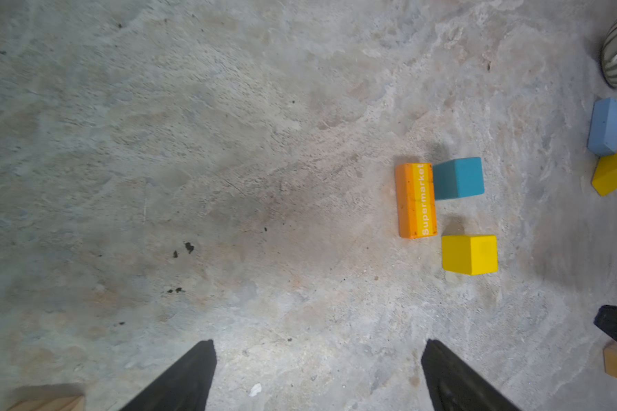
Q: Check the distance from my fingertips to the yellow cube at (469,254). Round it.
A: That's about 16 cm.
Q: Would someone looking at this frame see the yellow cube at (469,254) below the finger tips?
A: No.
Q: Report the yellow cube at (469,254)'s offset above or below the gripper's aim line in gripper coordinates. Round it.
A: Shift 2 cm down.
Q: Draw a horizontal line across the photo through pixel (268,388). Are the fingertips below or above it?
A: In the photo, the fingertips are above pixel (268,388).
